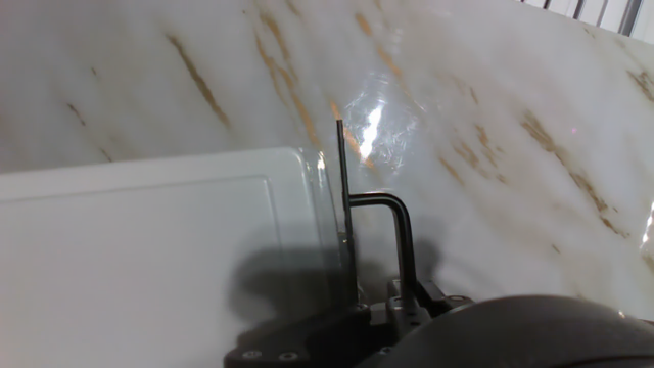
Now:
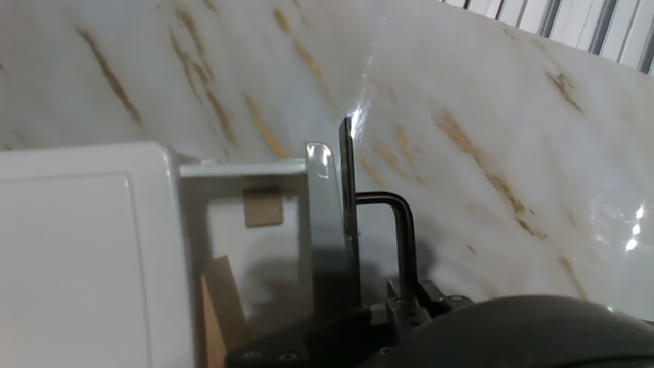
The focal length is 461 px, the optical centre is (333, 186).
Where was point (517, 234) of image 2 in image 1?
[600, 233]
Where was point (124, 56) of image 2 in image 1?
[211, 61]
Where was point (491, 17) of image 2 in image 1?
[570, 16]
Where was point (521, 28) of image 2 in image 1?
[602, 27]
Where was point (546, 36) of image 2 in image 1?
[626, 34]
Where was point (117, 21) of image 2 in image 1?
[204, 27]
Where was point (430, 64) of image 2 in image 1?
[511, 64]
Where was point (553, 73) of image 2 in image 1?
[635, 71]
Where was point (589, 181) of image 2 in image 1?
out of view
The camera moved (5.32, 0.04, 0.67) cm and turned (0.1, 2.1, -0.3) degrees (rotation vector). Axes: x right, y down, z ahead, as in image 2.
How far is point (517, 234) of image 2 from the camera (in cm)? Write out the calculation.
Same point in image 1: (600, 233)
Lens distortion: small
With the camera's turn undone = (600, 233) rotated by (-0.1, -2.1, 0.3) degrees = (578, 234)
Parallax in x = 578 − 517 = 61 px
Pixels from centre = 578 − 333 = 245 px
Depth = (focal length × move right − pixels from centre × move ahead) / parallax = (461 × 5.32 − 245 × 0.67) / 61 = (2452.52 − 164.15) / 61 = 2288.37 / 61 = 37.5 cm
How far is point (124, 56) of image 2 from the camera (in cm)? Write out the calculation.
Same point in image 1: (211, 61)
Lens distortion: small
With the camera's turn undone = (211, 61) rotated by (-0.1, -2.1, 0.3) degrees = (193, 60)
Parallax in x = 193 − 124 = 69 px
Pixels from centre = 193 − 333 = -140 px
Depth = (focal length × move right − pixels from centre × move ahead) / parallax = (461 × 5.32 − (-140) × 0.67) / 69 = (2452.52 − (-93.8)) / 69 = 2546.32 / 69 = 36.9 cm
